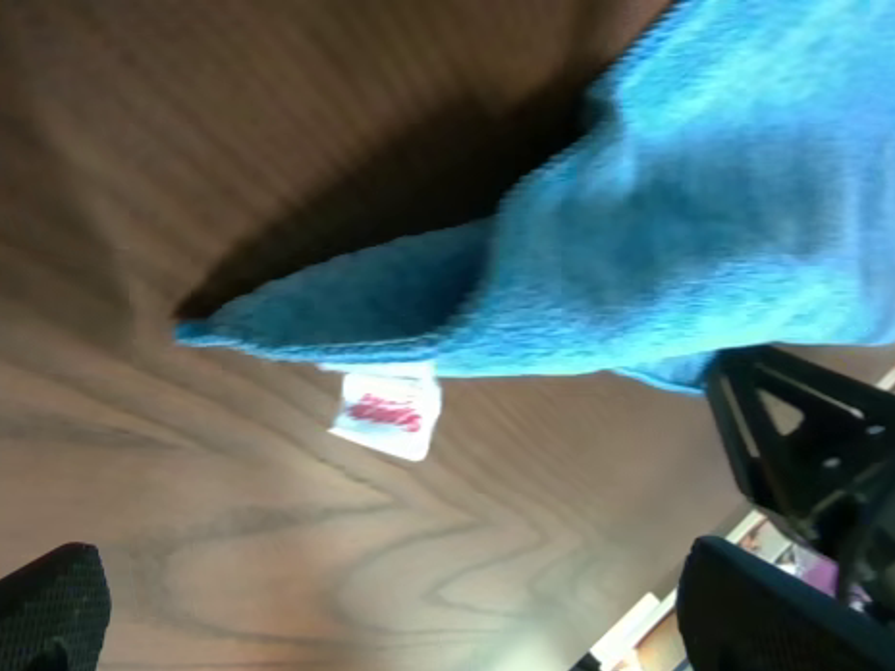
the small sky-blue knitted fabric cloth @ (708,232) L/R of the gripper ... Right
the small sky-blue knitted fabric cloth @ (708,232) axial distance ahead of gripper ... 3.6in
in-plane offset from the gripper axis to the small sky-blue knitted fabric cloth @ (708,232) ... 3.5in right, 1.1in up
